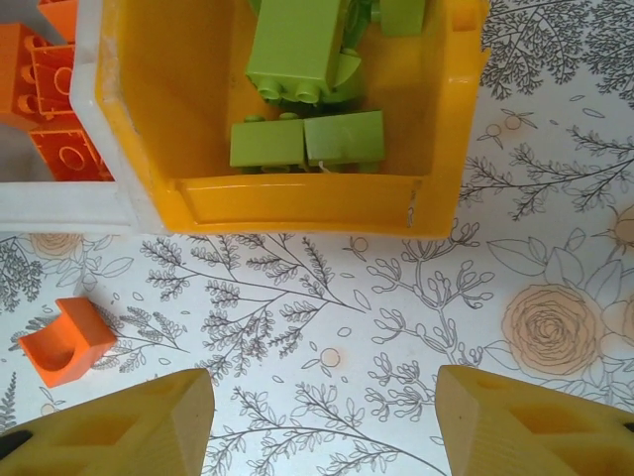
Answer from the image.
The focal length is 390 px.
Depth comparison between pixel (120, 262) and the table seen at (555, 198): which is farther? pixel (120, 262)
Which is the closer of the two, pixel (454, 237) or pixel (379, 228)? pixel (379, 228)
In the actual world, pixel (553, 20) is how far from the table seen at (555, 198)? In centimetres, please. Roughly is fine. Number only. 8
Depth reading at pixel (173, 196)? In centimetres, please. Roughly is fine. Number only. 15
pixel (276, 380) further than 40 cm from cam nope
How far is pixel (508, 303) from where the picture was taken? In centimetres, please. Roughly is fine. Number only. 17
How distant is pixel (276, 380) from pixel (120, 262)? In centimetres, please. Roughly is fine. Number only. 11
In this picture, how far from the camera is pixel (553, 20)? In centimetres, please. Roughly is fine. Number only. 18
